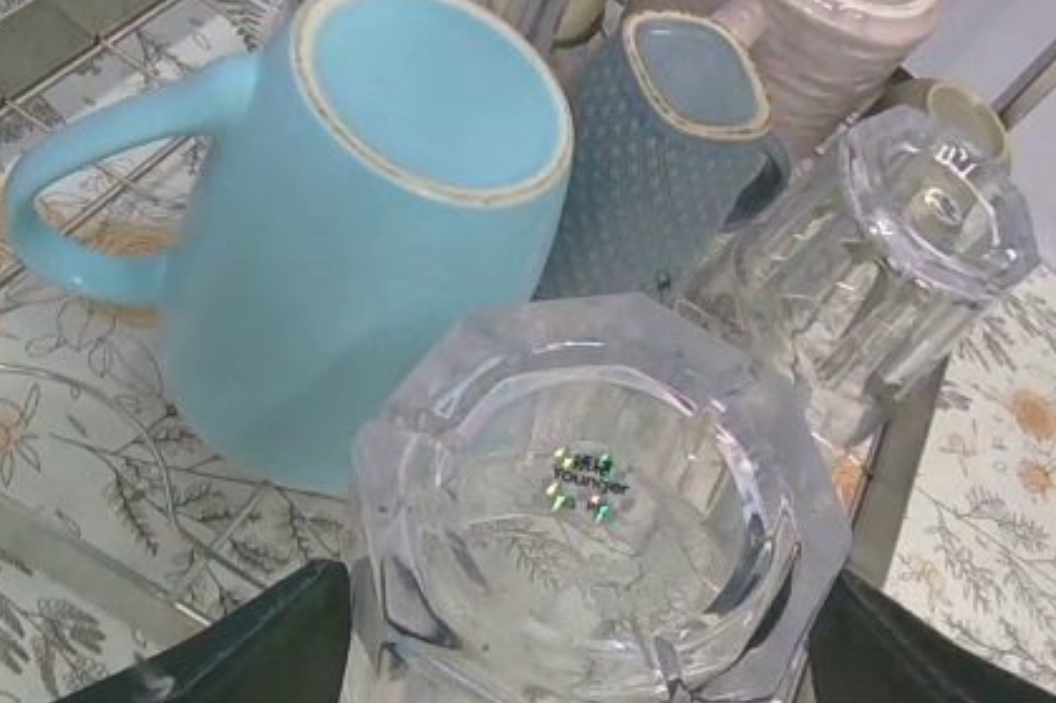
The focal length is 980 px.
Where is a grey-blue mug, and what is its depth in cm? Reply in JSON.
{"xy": [676, 154], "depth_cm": 24.9}
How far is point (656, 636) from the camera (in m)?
0.127
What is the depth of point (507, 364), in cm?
13.6
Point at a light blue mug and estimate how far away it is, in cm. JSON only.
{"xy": [379, 187], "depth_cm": 17.4}
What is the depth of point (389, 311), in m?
0.195
